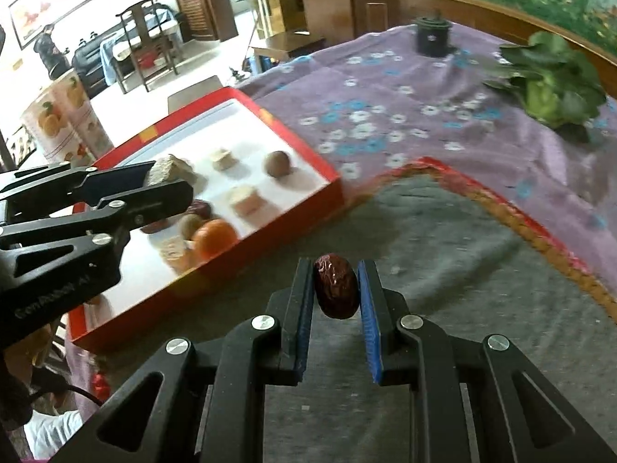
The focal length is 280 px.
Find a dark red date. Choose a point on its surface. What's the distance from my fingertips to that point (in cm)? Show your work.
Where the fingertips would meet: pixel (333, 274), depth ≈ 12.9 cm
Dark red date: pixel (335, 292), depth ≈ 11.0 cm
Ahead = object depth - fingertip depth = 11.0 - 12.9 = -1.9 cm
Right of the fingertips ≈ 0.1 cm
Down from the fingertips ≈ 0.3 cm
Total distance = √(ahead² + right² + down²) = √((-1.9)² + 0.1² + 0.3²) = 1.9 cm
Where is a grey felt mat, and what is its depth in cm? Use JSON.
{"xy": [466, 260], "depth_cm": 18.1}
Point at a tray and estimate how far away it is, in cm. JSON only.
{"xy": [291, 225], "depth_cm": 20.1}
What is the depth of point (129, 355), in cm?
15.0
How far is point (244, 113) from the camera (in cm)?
34.3
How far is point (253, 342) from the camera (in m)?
0.069
